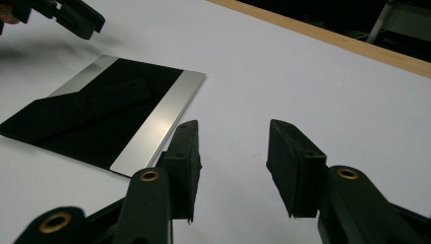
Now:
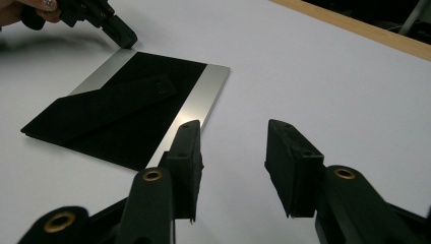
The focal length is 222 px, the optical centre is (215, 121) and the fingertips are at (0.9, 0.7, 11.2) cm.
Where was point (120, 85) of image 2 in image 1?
[97, 89]
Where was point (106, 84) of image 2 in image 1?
[84, 88]
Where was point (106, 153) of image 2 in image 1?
[75, 151]
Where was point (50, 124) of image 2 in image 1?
[24, 124]
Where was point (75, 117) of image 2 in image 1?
[49, 118]
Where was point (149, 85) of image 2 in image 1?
[124, 90]
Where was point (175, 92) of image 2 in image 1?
[149, 95]
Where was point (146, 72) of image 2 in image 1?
[123, 77]
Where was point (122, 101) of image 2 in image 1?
[97, 104]
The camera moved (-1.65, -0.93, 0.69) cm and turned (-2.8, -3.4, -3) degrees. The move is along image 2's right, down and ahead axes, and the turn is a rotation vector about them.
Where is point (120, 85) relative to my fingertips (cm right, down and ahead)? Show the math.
In image 1: (97, 89)
Lens distortion: small, but the point shifts too little to triangulate reliably
Depth by eye ≈ 24.5 cm
Right of the camera = (x − centre x) × depth ÷ focal length = (120 − 215) × 24.5 ÷ 222 = -10.5 cm
Down from the camera = (y − centre y) × depth ÷ focal length = (85 − 121) × 24.5 ÷ 222 = -4.0 cm
From the fingertips = (right, down, depth) − fingertips = (-10.5, -4.0, 24.5) − (0.9, 0.7, 11.2) = (-11.4, -4.7, 13.3) cm
Between the fingers? no
